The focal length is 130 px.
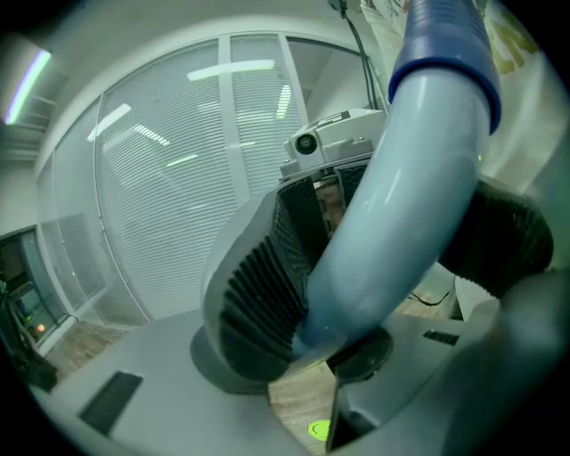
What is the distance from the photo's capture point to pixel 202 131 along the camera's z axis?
0.659 m

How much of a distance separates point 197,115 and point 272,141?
0.538 m

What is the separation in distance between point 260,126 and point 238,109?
0.632 feet

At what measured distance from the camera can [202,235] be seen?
2.652 feet

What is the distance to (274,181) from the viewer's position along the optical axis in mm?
826

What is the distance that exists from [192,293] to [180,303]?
0.644ft

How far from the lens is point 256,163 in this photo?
0.779 metres

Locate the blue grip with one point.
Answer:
(441, 36)

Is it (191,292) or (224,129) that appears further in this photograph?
(191,292)

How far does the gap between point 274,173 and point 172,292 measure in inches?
48.59

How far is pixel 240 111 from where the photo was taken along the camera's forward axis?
67.2 centimetres

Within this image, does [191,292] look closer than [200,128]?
No

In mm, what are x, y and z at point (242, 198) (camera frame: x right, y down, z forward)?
(-283, -184, 810)

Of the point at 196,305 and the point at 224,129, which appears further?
the point at 196,305

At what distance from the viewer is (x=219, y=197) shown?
78.2 cm

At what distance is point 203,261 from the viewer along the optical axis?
2.765 feet

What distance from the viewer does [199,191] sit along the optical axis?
749mm

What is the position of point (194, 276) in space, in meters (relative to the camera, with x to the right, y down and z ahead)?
(-0.693, 0.366, 0.852)
